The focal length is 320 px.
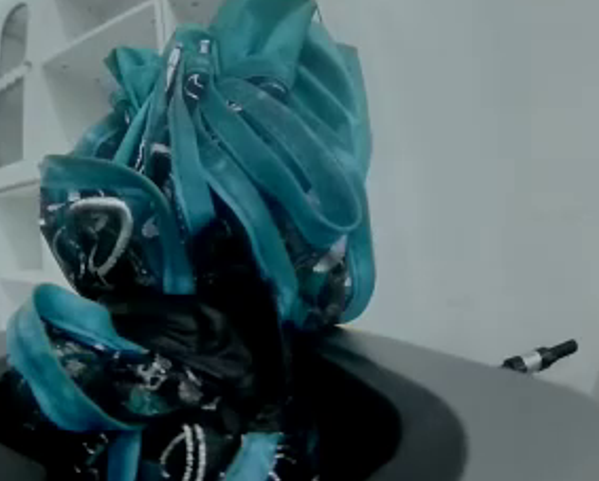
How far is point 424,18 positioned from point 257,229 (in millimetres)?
865

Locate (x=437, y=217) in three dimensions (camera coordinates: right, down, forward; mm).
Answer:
(314, -44, 760)

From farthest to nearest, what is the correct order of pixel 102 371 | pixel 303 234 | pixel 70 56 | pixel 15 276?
pixel 15 276
pixel 70 56
pixel 303 234
pixel 102 371

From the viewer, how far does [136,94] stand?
80 millimetres

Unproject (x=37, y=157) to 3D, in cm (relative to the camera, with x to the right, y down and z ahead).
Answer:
(-67.6, -19.3, 62.7)

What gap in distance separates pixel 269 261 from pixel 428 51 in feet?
2.708

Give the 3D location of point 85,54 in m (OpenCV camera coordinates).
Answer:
(-0.556, -0.499, 0.629)

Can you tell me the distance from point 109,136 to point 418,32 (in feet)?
2.786

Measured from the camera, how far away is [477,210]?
0.743 meters

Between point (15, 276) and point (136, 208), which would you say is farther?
point (15, 276)

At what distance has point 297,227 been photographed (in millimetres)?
91

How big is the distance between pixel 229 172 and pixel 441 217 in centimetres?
75.8

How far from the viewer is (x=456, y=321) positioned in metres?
0.779

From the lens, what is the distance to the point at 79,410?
62mm

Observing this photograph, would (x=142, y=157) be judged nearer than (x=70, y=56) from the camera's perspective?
Yes

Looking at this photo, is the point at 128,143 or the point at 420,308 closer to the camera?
the point at 128,143

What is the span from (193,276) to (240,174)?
0.031 meters

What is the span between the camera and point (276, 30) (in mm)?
88

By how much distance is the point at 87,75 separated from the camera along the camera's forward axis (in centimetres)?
73.3

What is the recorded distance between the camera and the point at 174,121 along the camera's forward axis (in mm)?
77

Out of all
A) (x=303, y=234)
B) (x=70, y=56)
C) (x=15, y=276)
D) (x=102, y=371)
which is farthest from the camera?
(x=15, y=276)

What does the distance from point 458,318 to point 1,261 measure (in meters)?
1.298

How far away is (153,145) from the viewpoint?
7.9 cm
